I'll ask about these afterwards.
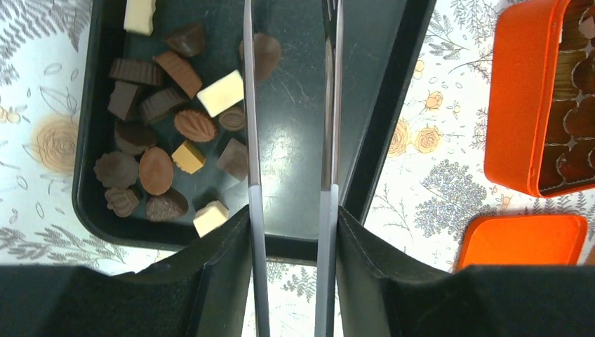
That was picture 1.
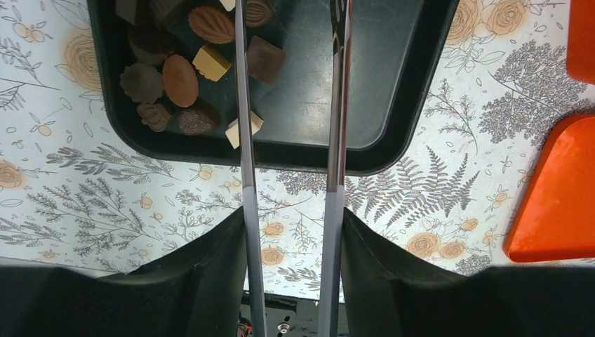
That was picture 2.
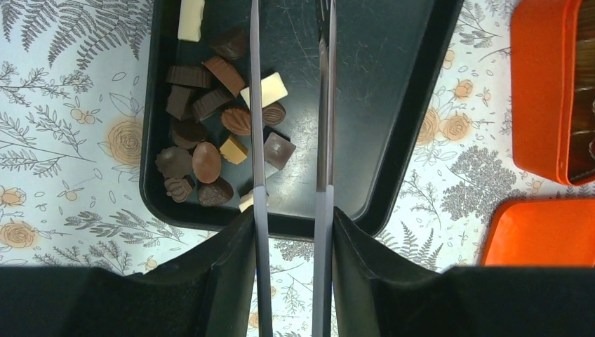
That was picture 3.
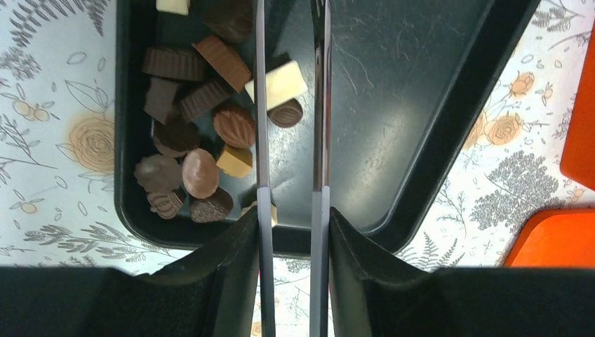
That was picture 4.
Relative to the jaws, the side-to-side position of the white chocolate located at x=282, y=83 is 0.3 inches to the left.
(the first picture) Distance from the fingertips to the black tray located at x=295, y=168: 5.2 inches.
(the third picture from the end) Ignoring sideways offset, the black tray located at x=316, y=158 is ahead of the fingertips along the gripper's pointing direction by 3.9 inches.
